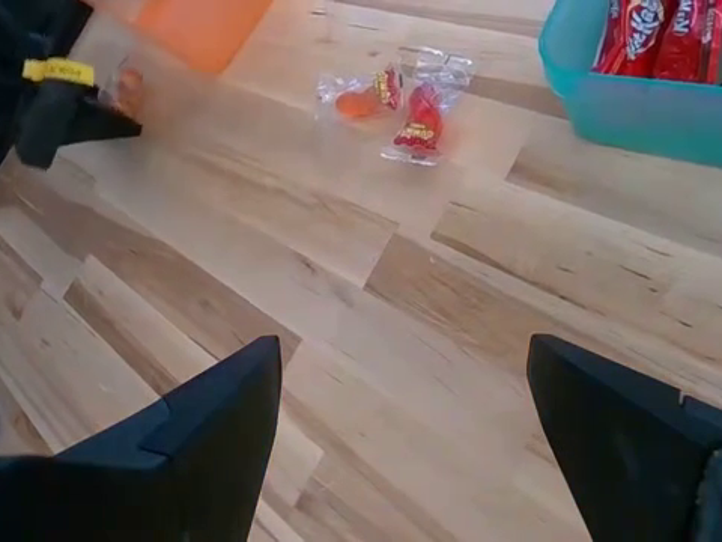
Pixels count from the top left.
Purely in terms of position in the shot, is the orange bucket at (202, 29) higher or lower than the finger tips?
higher

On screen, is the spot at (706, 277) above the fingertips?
yes

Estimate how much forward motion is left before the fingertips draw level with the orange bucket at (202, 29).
36.8 cm

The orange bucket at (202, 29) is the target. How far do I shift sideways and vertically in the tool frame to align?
left: 15.4 cm, up: 10.5 cm

